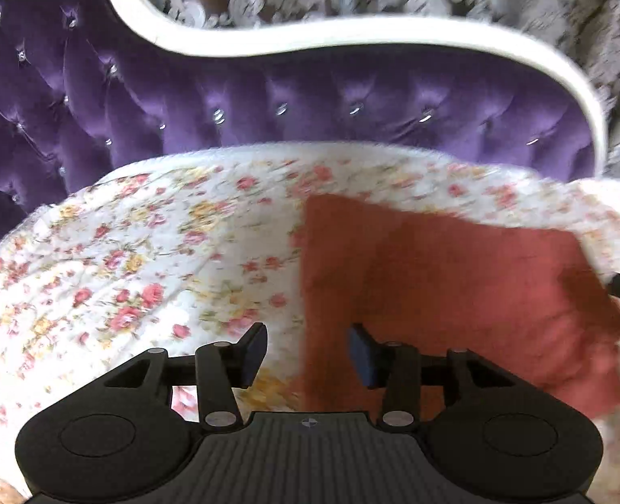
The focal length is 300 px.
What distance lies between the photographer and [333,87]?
0.351 m

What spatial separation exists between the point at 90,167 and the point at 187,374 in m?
0.481

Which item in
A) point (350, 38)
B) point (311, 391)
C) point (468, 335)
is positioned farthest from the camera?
point (350, 38)

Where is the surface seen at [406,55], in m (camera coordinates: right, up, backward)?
(0.123, 0.253, -0.313)

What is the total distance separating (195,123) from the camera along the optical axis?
0.393 m

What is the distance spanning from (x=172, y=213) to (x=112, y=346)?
0.165m

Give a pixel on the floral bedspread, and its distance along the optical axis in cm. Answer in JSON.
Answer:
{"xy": [150, 242], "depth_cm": 28.4}

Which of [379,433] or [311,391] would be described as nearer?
[379,433]

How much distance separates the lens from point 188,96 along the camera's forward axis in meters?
0.368

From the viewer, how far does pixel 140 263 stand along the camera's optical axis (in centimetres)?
26.7

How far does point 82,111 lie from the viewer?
0.334 meters

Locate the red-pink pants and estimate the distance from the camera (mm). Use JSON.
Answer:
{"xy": [452, 291], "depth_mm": 212}

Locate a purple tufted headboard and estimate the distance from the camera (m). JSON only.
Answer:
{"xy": [271, 109], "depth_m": 0.381}

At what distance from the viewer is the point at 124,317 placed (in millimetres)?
224

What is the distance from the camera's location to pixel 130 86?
341 mm

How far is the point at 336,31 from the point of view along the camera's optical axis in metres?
0.319

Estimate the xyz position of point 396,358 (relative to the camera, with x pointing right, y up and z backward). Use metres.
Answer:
(0.028, -0.035, -0.091)

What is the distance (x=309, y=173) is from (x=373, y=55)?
18.3 cm

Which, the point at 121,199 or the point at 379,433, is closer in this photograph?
the point at 379,433

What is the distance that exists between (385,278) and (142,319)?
201mm
